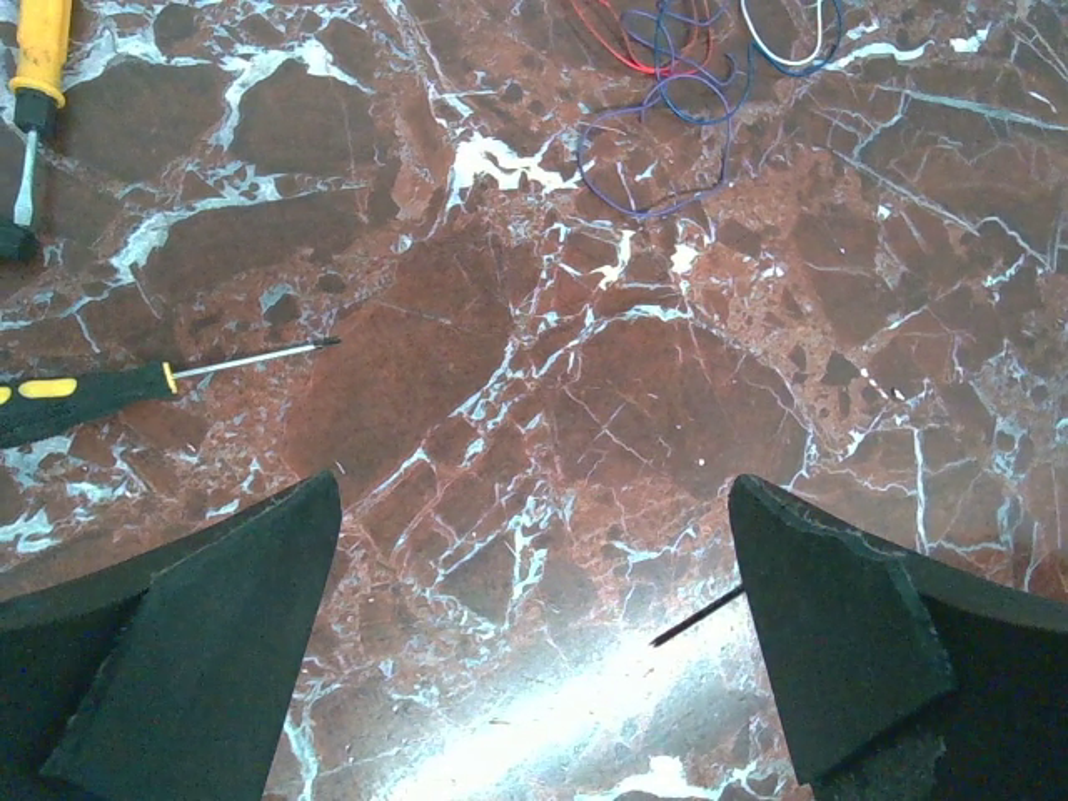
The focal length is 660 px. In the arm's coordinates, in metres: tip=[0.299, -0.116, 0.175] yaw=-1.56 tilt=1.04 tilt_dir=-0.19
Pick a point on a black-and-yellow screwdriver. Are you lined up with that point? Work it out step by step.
Black-and-yellow screwdriver: pixel (39, 408)
Spot straight below the gripper: (401, 485)
Error right in the picture ≈ -0.148 m
Error up in the picture ≈ 0.030 m
Picture right, in the arm's axes = (cos(yaw), sin(yaw)) = (cos(-1.56), sin(-1.56)) = (0.011, -1.000)
Picture up, in the arm's axes = (-sin(yaw), cos(yaw)) = (1.000, 0.011)
Move = error right × picture right + error up × picture up = -0.148 × (0.011, -1.000) + 0.030 × (1.000, 0.011) = (0.028, 0.148) m
Goal = tip + move = (0.299, -0.116) + (0.028, 0.148) = (0.327, 0.032) m
Distance to move = √(0.028² + 0.148²) = 0.151 m
Lined up (within 0.02 m)? 0.151 ≥ 0.02, so no
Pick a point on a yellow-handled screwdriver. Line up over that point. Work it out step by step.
Yellow-handled screwdriver: pixel (35, 70)
Spot straight below the gripper: (401, 485)
Error right in the picture ≈ -0.163 m
Error up in the picture ≈ 0.177 m
Picture right, in the arm's axes = (cos(yaw), sin(yaw)) = (cos(-1.56), sin(-1.56)) = (0.011, -1.000)
Picture up, in the arm's axes = (-sin(yaw), cos(yaw)) = (1.000, 0.011)
Move = error right × picture right + error up × picture up = -0.163 × (0.011, -1.000) + 0.177 × (1.000, 0.011) = (0.175, 0.165) m
Goal = tip + move = (0.299, -0.116) + (0.175, 0.165) = (0.474, 0.049) m
Distance to move = √(0.175² + 0.165²) = 0.241 m
Lined up to begin with (within 0.02 m)? 0.241 ≥ 0.02, so no
